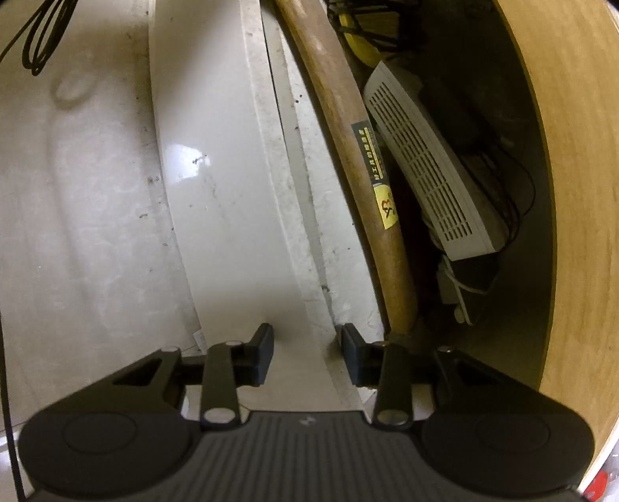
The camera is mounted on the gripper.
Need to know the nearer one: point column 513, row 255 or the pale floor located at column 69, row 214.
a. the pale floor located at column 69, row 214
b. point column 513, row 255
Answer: a
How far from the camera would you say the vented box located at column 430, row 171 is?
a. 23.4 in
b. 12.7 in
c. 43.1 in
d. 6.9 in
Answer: d
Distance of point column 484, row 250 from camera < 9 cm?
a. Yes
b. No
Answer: b
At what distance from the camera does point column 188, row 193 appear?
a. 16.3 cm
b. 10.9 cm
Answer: a
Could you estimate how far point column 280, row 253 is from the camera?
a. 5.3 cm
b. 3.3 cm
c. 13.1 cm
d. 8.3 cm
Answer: c
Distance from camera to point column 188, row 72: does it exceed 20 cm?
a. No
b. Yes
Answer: a
